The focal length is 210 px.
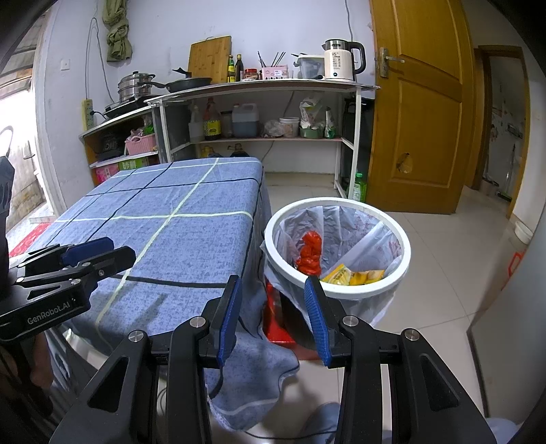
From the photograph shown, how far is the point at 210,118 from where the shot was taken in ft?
3.77

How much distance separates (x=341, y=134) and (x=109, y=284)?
137.3 centimetres

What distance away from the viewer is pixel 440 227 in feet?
3.34

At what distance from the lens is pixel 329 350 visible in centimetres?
6.5

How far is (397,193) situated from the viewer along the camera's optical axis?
1.10 m

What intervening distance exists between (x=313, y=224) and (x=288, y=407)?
46.4 centimetres

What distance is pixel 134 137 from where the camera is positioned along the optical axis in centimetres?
93.1

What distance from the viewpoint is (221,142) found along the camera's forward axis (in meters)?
1.30

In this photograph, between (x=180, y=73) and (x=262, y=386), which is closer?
(x=262, y=386)

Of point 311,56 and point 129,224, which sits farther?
point 311,56

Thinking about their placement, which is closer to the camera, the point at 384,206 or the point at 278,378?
the point at 278,378

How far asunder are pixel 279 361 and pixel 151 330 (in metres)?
0.17

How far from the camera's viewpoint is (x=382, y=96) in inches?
32.12

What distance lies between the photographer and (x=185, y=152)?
1.23 meters

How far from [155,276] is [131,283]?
3.4 cm

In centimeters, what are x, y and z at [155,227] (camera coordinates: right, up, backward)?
(-19.7, 0.3, -31.6)

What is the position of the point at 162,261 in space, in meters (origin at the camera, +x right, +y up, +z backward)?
(-0.143, -0.042, -0.247)

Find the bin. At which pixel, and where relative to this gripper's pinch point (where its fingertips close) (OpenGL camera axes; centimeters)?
[338, 290], offset (7.8, -3.6, -10.6)
